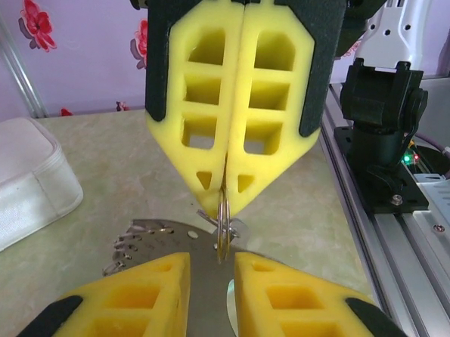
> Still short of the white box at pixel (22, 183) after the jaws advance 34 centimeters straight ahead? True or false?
False
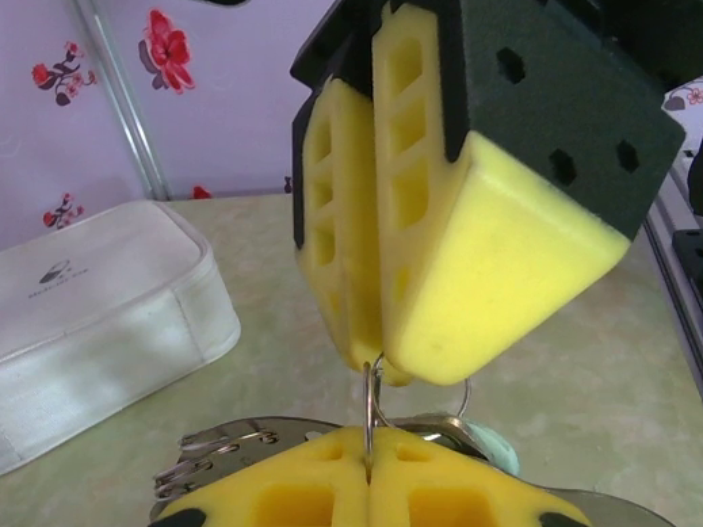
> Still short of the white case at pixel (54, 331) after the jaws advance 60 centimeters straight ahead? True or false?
False
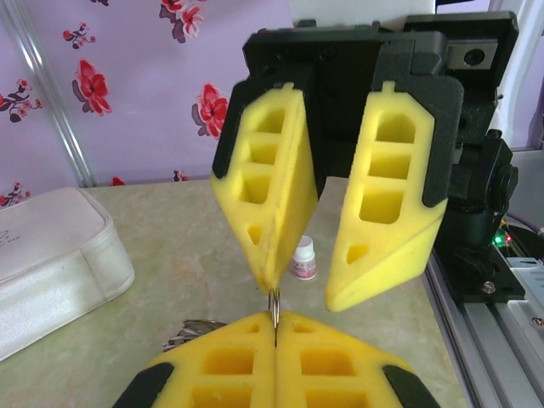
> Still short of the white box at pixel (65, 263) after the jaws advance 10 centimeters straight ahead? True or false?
True
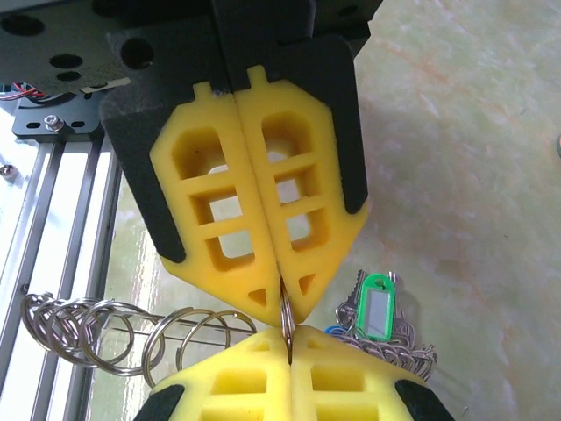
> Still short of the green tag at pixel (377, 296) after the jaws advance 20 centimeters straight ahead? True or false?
False
